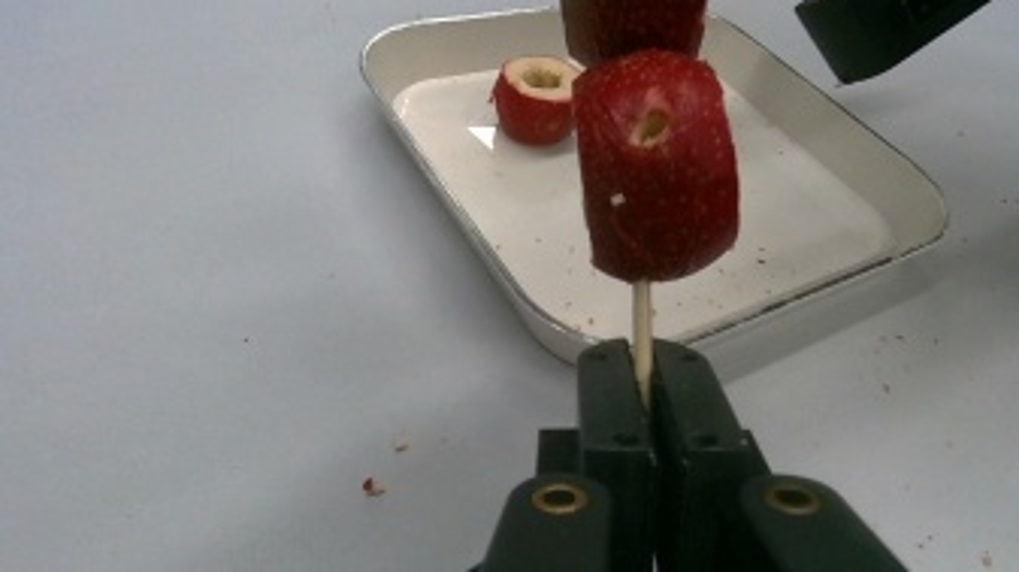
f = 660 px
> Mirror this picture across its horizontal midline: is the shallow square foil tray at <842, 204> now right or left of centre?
Right
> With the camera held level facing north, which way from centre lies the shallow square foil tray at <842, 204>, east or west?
East
